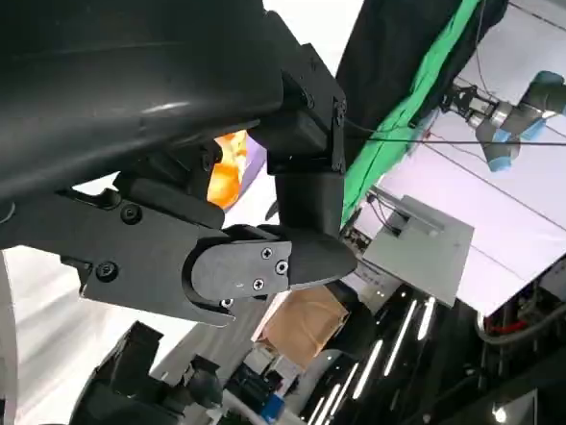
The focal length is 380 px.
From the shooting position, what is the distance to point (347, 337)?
216.0cm

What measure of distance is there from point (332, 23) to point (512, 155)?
111.8cm

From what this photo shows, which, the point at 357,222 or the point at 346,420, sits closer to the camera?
the point at 357,222

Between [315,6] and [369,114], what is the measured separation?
455 millimetres

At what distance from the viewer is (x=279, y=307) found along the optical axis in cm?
150.4

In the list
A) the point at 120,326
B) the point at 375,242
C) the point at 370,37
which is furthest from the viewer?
the point at 375,242

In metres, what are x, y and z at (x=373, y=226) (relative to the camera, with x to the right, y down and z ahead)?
(0.549, 0.085, 2.299)

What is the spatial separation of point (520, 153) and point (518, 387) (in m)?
2.54

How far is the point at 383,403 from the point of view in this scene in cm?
551.3

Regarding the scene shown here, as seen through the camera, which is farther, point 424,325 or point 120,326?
point 424,325

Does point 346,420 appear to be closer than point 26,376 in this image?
No

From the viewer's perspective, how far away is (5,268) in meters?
0.25

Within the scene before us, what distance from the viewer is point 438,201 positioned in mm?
2158

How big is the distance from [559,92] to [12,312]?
1246 millimetres

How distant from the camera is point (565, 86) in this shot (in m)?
0.99

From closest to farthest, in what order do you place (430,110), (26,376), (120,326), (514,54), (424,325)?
(26,376) → (120,326) → (430,110) → (514,54) → (424,325)

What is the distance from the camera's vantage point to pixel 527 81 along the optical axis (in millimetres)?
1774

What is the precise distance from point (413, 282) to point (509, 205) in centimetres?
105.1

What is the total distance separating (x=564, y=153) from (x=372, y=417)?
4.94m

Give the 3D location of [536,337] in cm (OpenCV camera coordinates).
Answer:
(253.0, 124.8, 369.5)

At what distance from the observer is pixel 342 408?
5723 mm

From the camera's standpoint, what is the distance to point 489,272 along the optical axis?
2143 mm

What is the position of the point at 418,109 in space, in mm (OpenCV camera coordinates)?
(404, -309, 1118)
